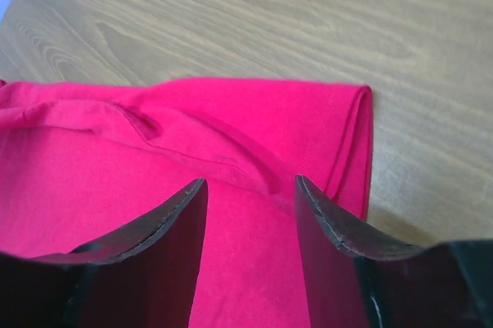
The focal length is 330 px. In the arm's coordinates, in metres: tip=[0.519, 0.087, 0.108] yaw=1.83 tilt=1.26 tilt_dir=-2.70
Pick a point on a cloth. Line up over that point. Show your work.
Cloth: pixel (90, 156)
Where the gripper would land: (313, 204)
Error right in the image: about -0.253 m
Error up in the image: about 0.071 m
Image right, in the arm's axes = (cos(yaw), sin(yaw)) = (cos(1.83), sin(1.83)) = (-0.256, 0.967)
Image up, in the arm's axes = (-sin(yaw), cos(yaw)) = (-0.967, -0.256)
Move = error right * image right + error up * image up = -0.253 * (-0.256, 0.967) + 0.071 * (-0.967, -0.256) = (-0.004, -0.263) m
Target = tip + move = (0.519, 0.087) + (-0.004, -0.263) = (0.515, -0.176) m
Length of the move = sqrt((-0.004)^2 + (-0.263)^2) = 0.263 m
Lined up before the move (within 0.02 m)? 0.263 >= 0.02, so no
